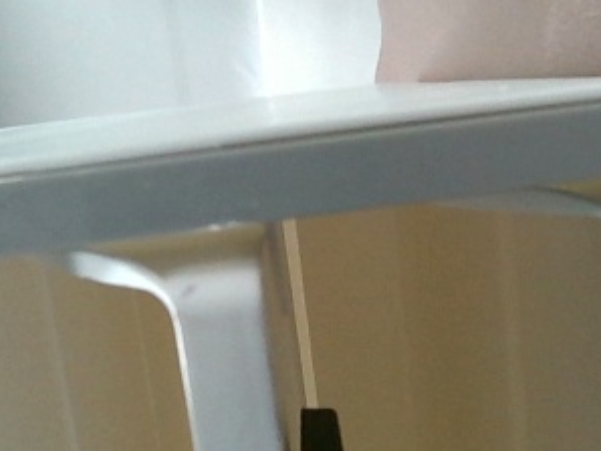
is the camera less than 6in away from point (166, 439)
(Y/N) N
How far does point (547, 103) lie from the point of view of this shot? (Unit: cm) 10.1cm
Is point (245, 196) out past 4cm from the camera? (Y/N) Y
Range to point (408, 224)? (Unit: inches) 11.3in
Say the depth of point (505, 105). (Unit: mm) 101mm
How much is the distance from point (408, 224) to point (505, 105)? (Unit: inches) 7.4in
